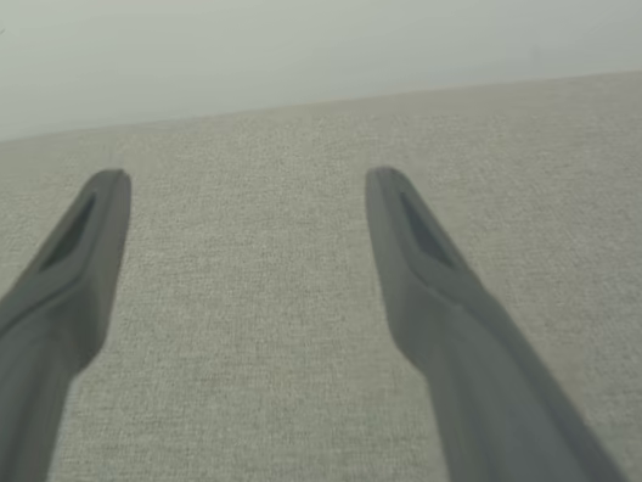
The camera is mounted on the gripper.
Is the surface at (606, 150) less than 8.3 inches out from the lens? no
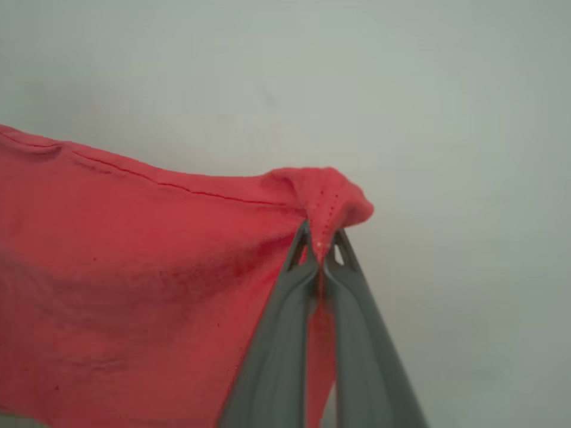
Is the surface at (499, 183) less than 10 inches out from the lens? yes
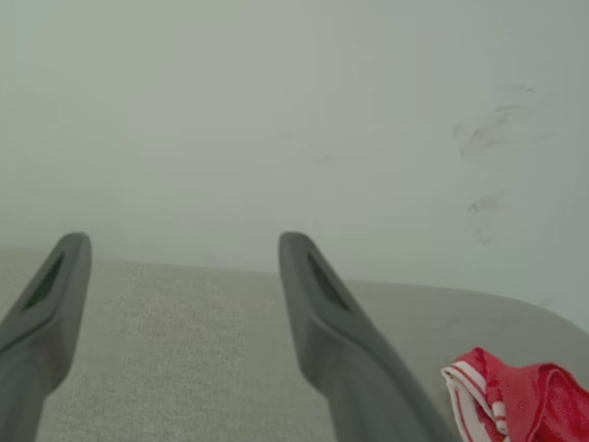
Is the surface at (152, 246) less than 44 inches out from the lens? yes
